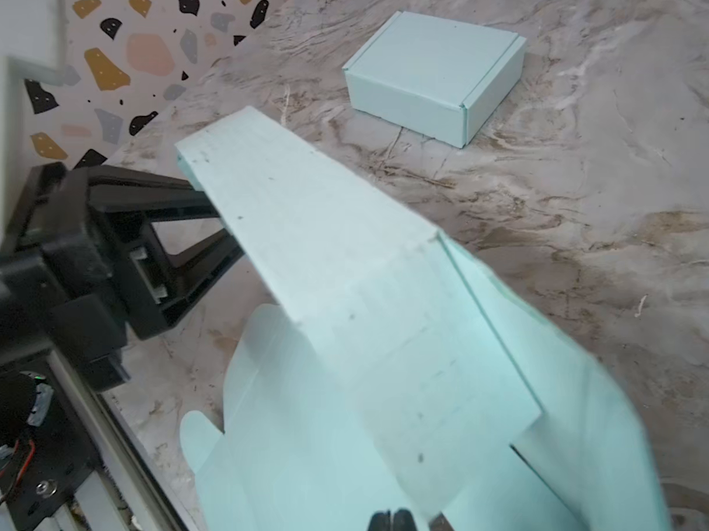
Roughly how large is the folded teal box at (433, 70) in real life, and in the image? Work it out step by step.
Physical span ≈ 16.0 cm
Edge pixels: (364, 44), (505, 97)
Span in the image = √((505 − 364)² + (97 − 44)²) = 151 px
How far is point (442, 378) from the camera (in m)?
0.092
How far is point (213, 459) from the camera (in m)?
0.295
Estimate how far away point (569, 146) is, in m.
0.355
